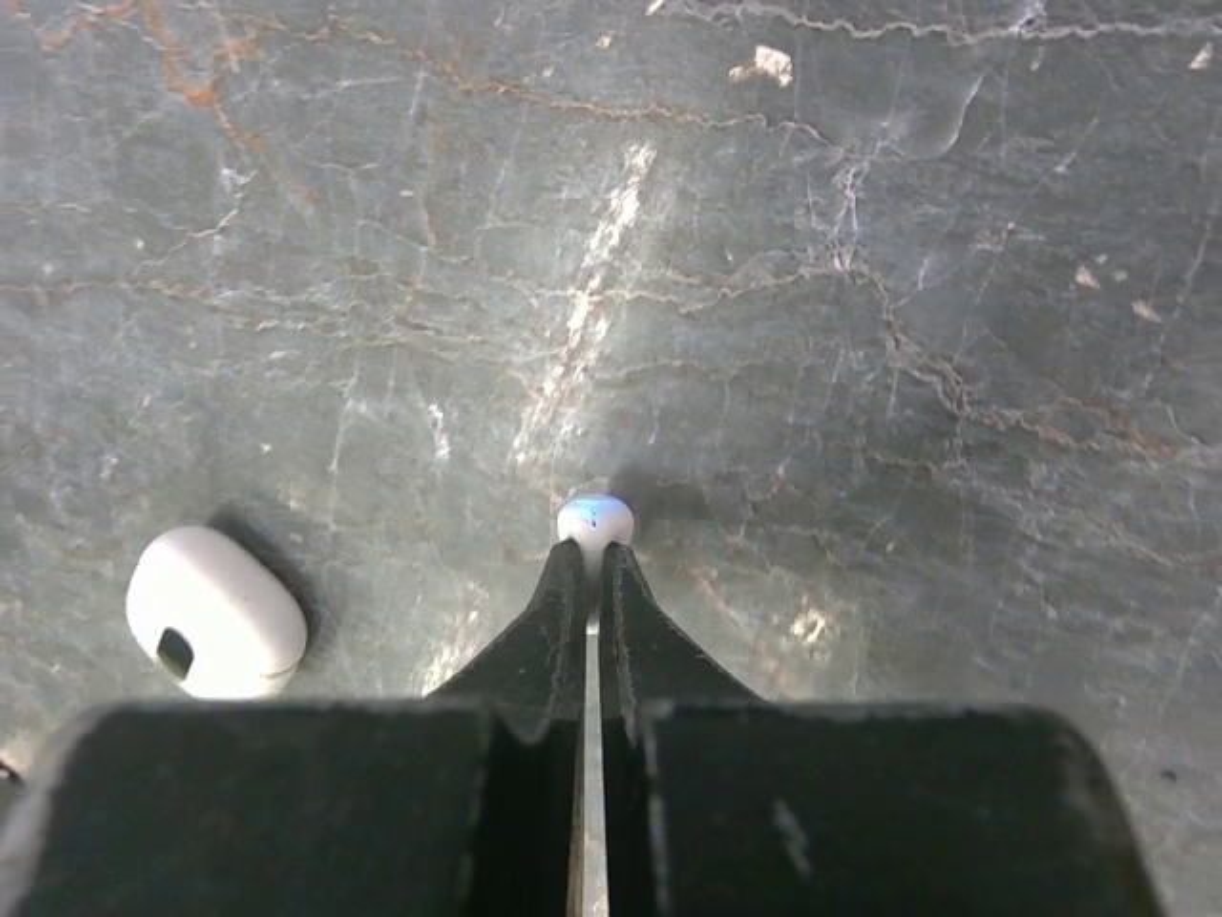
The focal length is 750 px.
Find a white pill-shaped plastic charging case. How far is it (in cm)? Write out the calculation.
Pixel: (214, 619)
Edge pixels: (144, 553), (283, 684)
Apparent size = sqrt((283 - 144)**2 + (684 - 553)**2) = 191 px
Actual size ~ 5.2 cm
Depth = focal length * actual size / apparent size = 750 * 5.2 / 191 = 20.4 cm
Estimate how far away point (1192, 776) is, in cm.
13.9
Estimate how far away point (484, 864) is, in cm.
3.6
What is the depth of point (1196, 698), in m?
0.135
